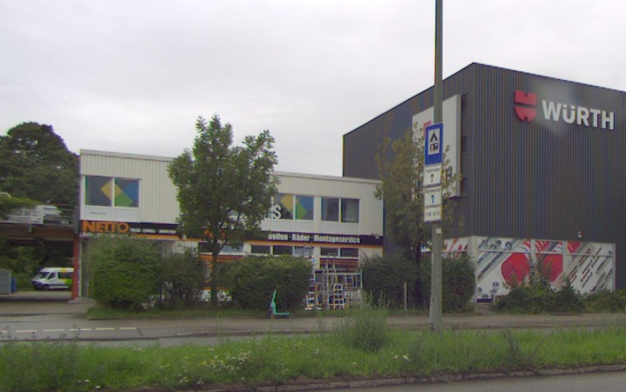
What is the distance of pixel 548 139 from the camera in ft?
118

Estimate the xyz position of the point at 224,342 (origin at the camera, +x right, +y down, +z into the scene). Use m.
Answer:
(-1.12, 1.82, 8.59)

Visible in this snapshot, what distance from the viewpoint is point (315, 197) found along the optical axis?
142ft

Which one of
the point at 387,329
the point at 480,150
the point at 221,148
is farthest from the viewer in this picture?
the point at 480,150

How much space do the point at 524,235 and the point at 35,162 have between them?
68421 mm

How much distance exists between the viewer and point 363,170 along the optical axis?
1875 inches

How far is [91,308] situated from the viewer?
23.9 meters

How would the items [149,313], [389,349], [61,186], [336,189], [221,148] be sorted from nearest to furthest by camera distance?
[389,349], [149,313], [221,148], [336,189], [61,186]

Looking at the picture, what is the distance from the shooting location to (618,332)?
10.5 m

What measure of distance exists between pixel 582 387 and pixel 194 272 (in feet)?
65.0

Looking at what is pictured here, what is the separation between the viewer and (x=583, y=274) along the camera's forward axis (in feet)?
118

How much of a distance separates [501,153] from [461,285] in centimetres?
925

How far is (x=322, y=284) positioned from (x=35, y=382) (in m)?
24.5

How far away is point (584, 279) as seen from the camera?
118 feet

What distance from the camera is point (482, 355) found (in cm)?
896

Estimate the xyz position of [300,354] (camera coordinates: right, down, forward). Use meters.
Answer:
(-0.16, 1.94, 8.32)

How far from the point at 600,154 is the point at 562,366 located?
3136 centimetres

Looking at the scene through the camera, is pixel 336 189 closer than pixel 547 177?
No

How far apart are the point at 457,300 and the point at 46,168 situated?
68178 millimetres

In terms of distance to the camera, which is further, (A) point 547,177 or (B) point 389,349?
(A) point 547,177

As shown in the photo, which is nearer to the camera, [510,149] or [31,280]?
[510,149]

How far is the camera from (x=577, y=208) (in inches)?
1431

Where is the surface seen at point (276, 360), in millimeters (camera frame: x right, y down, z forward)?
(-444, 1919, 8003)
